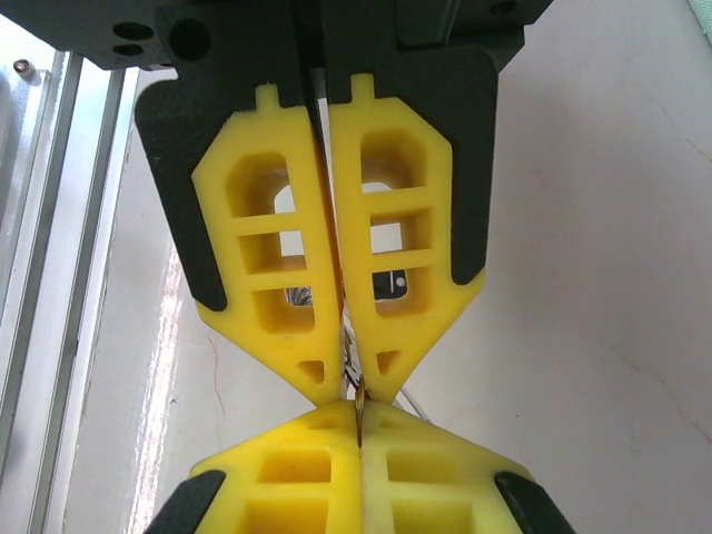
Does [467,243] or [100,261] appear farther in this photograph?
[100,261]

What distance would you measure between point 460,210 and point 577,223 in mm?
259

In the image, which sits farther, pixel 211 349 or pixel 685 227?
pixel 685 227

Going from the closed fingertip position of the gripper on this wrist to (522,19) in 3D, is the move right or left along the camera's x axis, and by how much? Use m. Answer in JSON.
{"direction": "right", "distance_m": 0.035}

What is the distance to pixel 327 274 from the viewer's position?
0.261ft

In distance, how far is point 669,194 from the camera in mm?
303

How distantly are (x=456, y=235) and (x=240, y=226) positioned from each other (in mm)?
38

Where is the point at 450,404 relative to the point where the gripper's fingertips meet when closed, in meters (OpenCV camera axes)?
(0.059, 0.053, 0.181)

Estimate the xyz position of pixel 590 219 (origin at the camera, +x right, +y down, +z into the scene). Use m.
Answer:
(0.162, -0.032, 0.297)

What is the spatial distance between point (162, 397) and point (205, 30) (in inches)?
9.90

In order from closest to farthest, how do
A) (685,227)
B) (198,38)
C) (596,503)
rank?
(198,38)
(596,503)
(685,227)

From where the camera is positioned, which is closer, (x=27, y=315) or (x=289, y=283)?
(x=289, y=283)

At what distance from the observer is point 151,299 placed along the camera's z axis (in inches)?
10.87

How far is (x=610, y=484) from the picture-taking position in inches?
10.72

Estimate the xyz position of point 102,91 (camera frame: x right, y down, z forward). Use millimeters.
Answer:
(-171, -120, 296)

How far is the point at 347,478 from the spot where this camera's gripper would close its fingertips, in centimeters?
3.3

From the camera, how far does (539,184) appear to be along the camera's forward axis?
0.30 m

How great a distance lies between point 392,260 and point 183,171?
0.127 ft

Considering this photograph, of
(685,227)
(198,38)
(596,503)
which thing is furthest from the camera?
(685,227)

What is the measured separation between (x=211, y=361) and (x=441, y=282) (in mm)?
224

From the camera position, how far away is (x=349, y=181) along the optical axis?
0.239 feet

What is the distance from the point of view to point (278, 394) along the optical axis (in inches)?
10.66

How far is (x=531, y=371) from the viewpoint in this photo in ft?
0.92

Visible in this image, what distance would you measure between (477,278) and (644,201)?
286 mm

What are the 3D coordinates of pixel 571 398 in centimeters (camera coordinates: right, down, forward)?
(14.0, 8.5, 27.9)

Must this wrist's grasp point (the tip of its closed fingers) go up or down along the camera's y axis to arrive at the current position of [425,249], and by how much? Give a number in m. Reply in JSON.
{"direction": "up", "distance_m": 0.037}

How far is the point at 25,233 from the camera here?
0.28 metres
